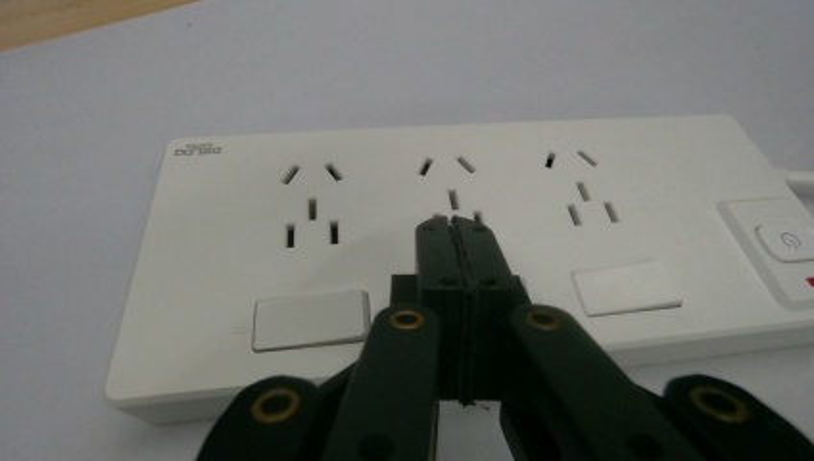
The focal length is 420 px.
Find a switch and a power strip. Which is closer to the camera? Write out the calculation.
Switch: at (310, 321), depth ~ 10.7 cm
Power strip: at (646, 216), depth ~ 13.4 cm
Compare the depths: 10.7 < 13.4
Closer to the camera: switch
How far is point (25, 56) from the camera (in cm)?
19.4
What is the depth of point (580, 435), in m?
0.05
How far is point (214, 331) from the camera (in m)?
0.10
